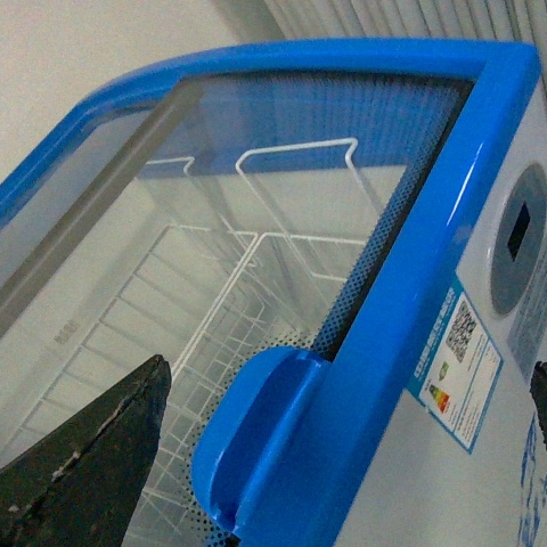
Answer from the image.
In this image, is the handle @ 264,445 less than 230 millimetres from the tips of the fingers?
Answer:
yes
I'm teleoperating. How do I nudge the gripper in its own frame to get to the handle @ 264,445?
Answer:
left: 27 millimetres / down: 79 millimetres / forward: 47 millimetres
